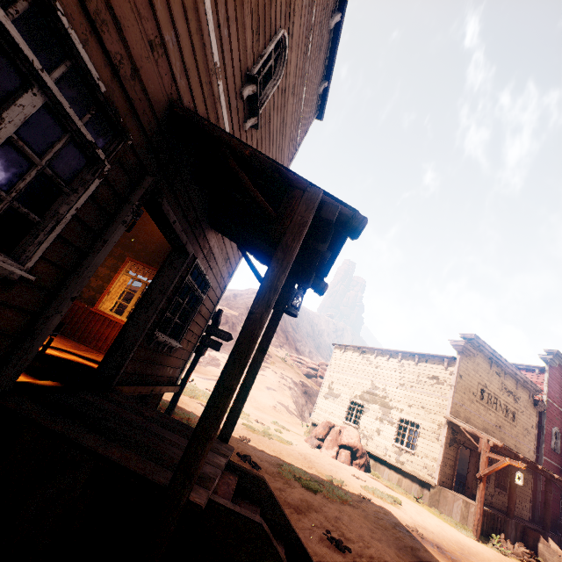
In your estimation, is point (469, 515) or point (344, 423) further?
point (344, 423)

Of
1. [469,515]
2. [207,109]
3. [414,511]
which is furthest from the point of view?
[469,515]

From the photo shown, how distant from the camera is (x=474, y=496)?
47.9ft

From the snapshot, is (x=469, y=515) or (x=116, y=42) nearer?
(x=116, y=42)

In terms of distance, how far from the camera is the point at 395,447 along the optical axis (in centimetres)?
1559

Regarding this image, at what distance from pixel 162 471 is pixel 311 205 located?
8.25 feet

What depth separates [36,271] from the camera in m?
2.27

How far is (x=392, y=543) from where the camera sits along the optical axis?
19.8ft

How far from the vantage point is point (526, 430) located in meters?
18.2

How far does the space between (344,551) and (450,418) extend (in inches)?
480

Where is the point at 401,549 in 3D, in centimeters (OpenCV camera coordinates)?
(260, 577, 605)

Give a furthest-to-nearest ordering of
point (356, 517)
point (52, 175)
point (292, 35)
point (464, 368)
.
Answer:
point (464, 368)
point (356, 517)
point (292, 35)
point (52, 175)

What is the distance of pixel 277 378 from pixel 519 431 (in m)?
22.9

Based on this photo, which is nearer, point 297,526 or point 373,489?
point 297,526

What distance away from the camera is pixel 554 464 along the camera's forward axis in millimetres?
19875

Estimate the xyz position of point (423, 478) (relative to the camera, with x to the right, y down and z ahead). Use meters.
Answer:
(6.94, 9.59, 13.67)

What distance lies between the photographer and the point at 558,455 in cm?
2041

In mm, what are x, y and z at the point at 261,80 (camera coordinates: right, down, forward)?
(-349, -3542, 4961)

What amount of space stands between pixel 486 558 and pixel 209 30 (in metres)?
14.2

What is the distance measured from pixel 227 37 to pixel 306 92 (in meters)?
5.12

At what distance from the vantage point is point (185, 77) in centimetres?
305

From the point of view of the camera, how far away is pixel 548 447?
1973cm

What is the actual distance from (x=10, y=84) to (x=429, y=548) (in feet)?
45.6
